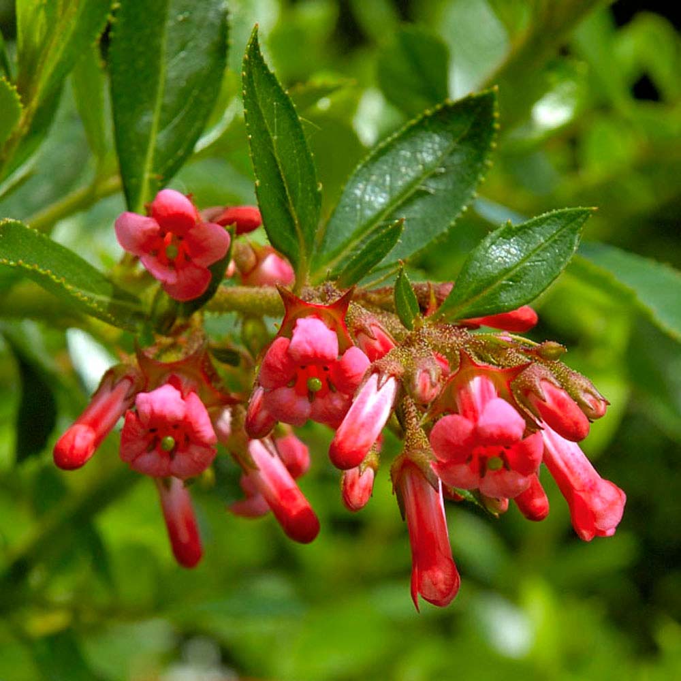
**How far apart, point to point, are the pointed leaf at pixel (x=280, y=163) and the tubular flower tube at pixel (x=427, y=538) (centimetres)?**
Roughly 4.5 centimetres.

**What's the distance between pixel (x=264, y=397) and the flower cluster at pixel (x=344, y=390) (centimetres)?**
Roughly 0.9 centimetres.

**What is the depth value of the pointed leaf at pixel (x=280, y=163) (centimetres)?**
Roughly 16.4 centimetres.

**depth of the tubular flower tube at pixel (x=427, y=538)
In centimetres, please.**
Roughly 16.0 centimetres.

**In this image, is pixel (x=433, y=560) over 9 centimetres away from the camera?**
Yes.

**Based on this photo, what's the distance between pixel (x=414, y=387) and pixel (x=356, y=227) (centimetres)?**
Roughly 3.2 centimetres.

